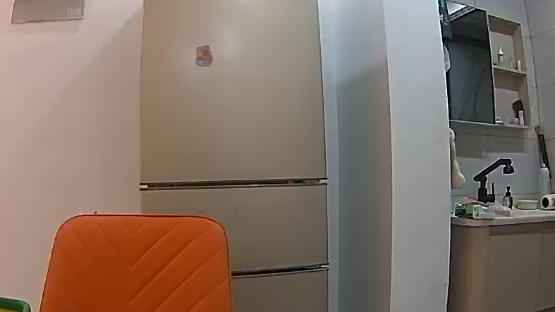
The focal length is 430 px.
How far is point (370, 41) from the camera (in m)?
1.454
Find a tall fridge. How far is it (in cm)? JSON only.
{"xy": [234, 137], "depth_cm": 115.8}
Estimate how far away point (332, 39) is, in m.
1.770
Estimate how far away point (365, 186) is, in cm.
154.9
